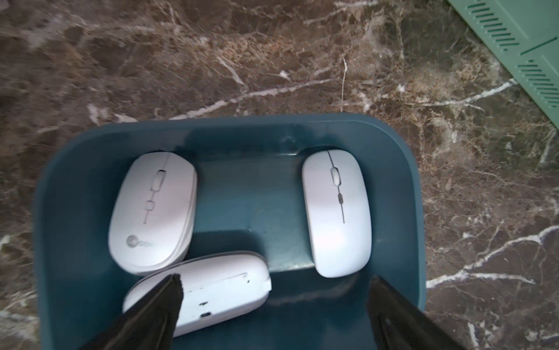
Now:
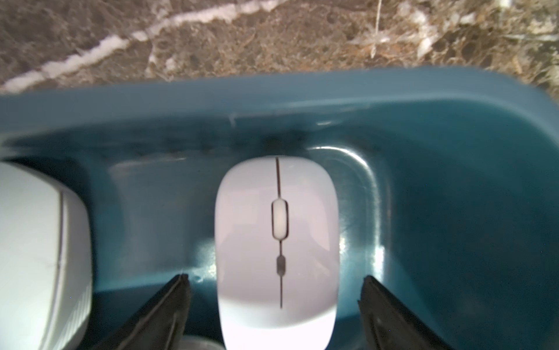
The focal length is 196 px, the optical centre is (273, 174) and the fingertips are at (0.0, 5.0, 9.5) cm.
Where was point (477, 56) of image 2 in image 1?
[393, 112]
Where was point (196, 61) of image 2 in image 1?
[257, 111]
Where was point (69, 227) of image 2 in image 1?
[196, 186]
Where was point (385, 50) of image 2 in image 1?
[347, 108]
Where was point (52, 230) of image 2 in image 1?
[190, 184]
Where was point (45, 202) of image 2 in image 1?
[188, 171]
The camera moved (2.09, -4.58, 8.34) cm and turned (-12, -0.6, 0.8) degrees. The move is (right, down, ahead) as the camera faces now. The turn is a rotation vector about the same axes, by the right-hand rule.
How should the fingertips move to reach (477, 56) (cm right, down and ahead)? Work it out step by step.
Same point in image 1: (393, 112)
Lens distortion: small
With the camera's turn undone = (393, 112) rotated by (12, 0.6, -0.8) degrees = (406, 60)
Parallax in x = 406 − 477 = -71 px
Pixels from centre = 406 − 273 = 133 px
Depth = (focal length × move right − pixels from centre × move ahead) / parallax = (196 × 2.09 − 133 × 8.34) / (-71) = (409.64 − 1109.22) / (-71) = -699.58 / (-71) = 9.9 cm
Right of the camera ≈ 10.3 cm
Down from the camera ≈ -5.6 cm
From the fingertips = (right, down, depth) − fingertips = (10.3, -5.6, 9.9) − (0.0, 5.0, 9.5) = (10.3, -10.6, 0.4) cm
Would closing now pinch that exact spot? no
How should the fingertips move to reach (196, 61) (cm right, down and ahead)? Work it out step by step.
Same point in image 1: (257, 111)
Lens distortion: small
With the camera's turn undone = (257, 111) rotated by (12, 0.6, -0.8) degrees = (256, 62)
Parallax in x = 256 − 196 = 60 px
Pixels from centre = 256 − 273 = -17 px
Depth = (focal length × move right − pixels from centre × move ahead) / parallax = (196 × 2.09 − (-17) × 8.34) / 60 = (409.64 − (-141.78)) / 60 = 551.42 / 60 = 9.2 cm
Right of the camera ≈ -3.6 cm
Down from the camera ≈ -5.0 cm
From the fingertips = (right, down, depth) − fingertips = (-3.6, -5.0, 9.2) − (0.0, 5.0, 9.5) = (-3.6, -10.0, -0.3) cm
Would closing now pinch that exact spot? no
